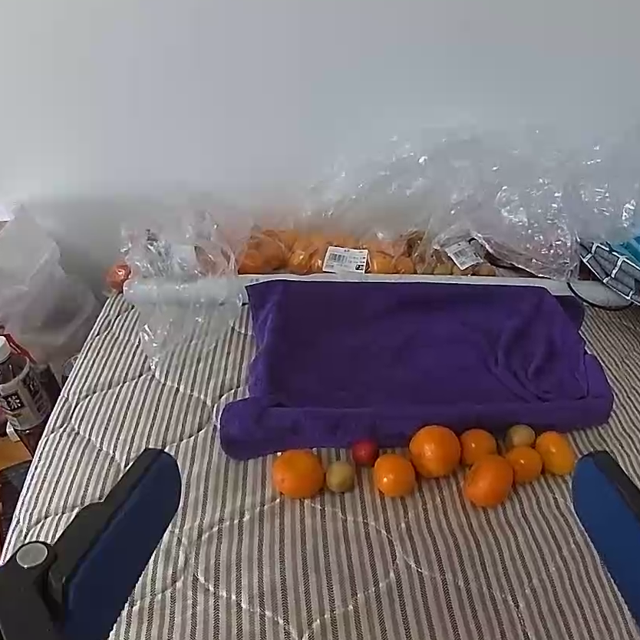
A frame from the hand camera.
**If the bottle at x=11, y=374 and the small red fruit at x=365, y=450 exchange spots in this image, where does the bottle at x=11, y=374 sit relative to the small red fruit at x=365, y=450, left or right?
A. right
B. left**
A

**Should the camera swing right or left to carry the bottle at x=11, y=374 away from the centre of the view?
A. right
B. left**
A

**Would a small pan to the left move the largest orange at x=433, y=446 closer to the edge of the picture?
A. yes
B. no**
A

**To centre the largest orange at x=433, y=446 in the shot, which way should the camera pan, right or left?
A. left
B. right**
B

